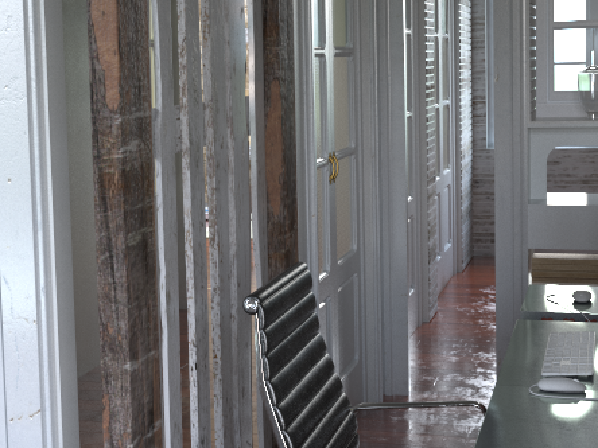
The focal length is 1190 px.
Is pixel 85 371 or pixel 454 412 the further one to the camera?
pixel 85 371

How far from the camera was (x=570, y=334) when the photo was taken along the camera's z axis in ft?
10.7

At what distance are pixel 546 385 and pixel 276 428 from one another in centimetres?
68

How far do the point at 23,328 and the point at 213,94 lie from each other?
0.81m

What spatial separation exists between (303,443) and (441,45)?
17.6ft

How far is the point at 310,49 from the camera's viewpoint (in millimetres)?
3955

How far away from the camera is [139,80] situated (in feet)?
8.33

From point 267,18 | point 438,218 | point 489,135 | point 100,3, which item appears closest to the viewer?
point 100,3

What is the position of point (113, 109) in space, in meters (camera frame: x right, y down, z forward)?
(-0.38, -0.24, 2.44)

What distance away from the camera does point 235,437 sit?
345 centimetres

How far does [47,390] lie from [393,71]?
2.74m

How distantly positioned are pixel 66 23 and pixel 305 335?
323 centimetres

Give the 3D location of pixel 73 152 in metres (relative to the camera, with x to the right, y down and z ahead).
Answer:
(-1.07, -0.34, 5.61)

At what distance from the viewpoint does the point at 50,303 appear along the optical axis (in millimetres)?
2870

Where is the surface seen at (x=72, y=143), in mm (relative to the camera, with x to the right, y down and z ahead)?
(-1078, -383, 5591)

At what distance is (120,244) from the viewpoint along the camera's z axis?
2482 mm

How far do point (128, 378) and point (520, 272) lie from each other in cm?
295

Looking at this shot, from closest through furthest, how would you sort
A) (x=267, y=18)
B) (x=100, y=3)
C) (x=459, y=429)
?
(x=100, y=3) → (x=267, y=18) → (x=459, y=429)

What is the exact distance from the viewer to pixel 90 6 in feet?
7.95

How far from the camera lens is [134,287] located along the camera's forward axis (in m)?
2.53

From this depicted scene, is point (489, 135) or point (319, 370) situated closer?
point (319, 370)

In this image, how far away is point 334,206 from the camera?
464cm

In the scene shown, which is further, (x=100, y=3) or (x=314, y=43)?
(x=314, y=43)
